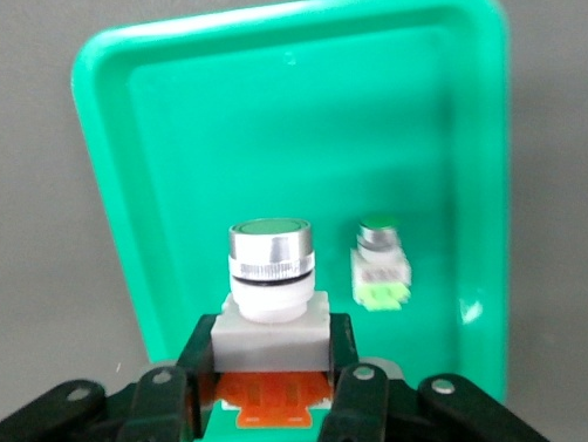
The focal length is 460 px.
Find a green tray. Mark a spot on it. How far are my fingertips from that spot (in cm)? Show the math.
Where the fingertips would meet: pixel (276, 359), depth: about 16.4 cm
Green tray: pixel (330, 111), depth: about 30.7 cm
Ahead = object depth - fingertip depth = 30.7 - 16.4 = 14.3 cm
Right of the fingertips: about 2.8 cm
Down from the fingertips: about -11.4 cm
Distance = sqrt(ahead^2 + right^2 + down^2) = sqrt(14.3^2 + 2.8^2 + (-11.4)^2) = 18.5 cm
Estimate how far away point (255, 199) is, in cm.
32.7
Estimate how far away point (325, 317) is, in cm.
14.7
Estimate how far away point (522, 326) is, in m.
0.361
